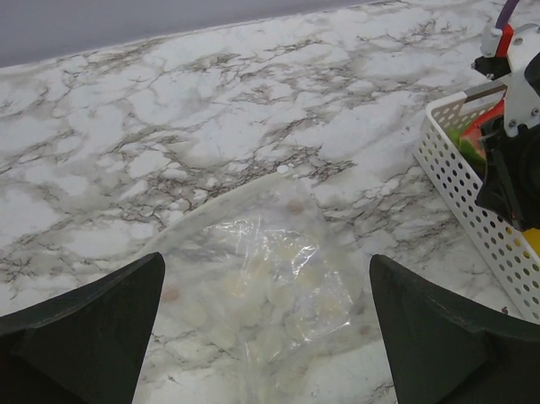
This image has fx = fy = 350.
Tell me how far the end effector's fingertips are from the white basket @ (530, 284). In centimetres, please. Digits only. 36
